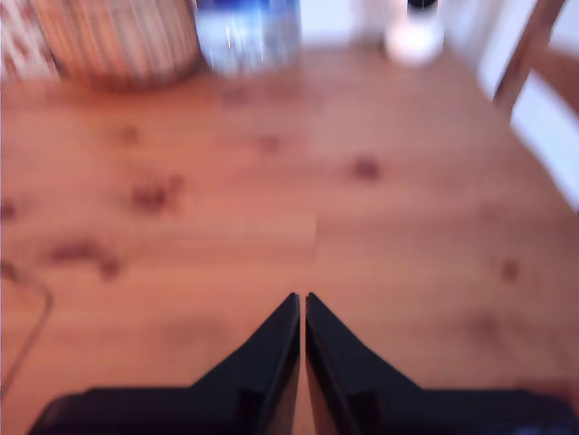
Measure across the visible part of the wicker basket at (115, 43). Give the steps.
Physical span ≈ 20.1 cm
Opposite edges: (49, 43), (197, 43)
Span in pixels = 197 − 49 = 148 px
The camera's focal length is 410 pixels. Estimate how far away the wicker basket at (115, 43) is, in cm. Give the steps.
Distance from the camera = focal length × physical span ÷ span in pixels = 410 × 20.1 ÷ 148 = 55.7 cm
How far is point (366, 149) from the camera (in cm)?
41.1
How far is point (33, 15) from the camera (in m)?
0.594
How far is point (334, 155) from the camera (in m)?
0.407
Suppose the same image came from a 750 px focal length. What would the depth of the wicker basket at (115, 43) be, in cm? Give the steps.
Distance from the camera = focal length × physical span ÷ span in pixels = 750 × 20.1 ÷ 148 = 101.9 cm
